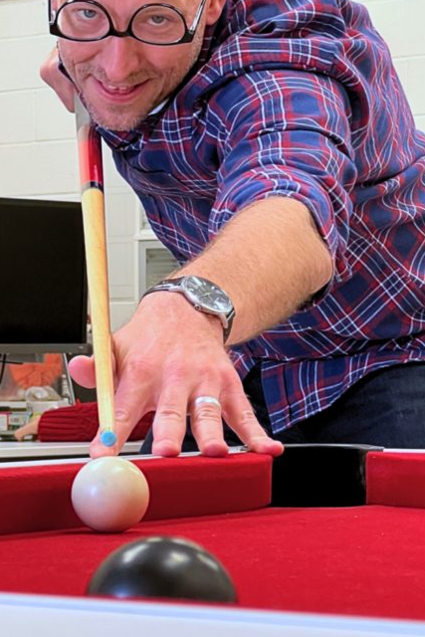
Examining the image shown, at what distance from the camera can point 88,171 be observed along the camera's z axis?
1.87 meters

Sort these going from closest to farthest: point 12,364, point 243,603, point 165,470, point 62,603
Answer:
point 62,603
point 243,603
point 165,470
point 12,364

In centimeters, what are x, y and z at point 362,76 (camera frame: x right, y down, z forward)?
(22, -35, 196)

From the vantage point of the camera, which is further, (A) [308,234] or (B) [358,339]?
(B) [358,339]

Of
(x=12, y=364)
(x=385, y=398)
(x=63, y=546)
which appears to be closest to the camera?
(x=63, y=546)

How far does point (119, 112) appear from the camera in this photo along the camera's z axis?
6.22ft

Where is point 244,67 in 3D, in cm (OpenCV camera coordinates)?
(4, -34, 181)

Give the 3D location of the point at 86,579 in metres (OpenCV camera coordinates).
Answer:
(-0.09, 0.18, 0.92)

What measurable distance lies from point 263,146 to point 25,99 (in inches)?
179

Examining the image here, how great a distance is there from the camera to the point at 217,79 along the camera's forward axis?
5.99ft

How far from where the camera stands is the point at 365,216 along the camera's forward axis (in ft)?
6.61

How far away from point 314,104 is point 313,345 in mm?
488

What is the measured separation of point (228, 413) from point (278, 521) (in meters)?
0.12

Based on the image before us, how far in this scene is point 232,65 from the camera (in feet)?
5.95

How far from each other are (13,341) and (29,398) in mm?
422

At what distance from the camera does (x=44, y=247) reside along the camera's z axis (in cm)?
451

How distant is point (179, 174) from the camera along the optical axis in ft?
6.56

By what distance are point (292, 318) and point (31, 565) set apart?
3.56ft

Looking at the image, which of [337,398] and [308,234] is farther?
[337,398]

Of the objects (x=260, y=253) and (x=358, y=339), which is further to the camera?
(x=358, y=339)

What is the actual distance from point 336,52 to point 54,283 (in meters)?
2.75

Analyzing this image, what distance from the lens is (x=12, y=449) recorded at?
11.4 feet

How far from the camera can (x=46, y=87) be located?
5.95 meters
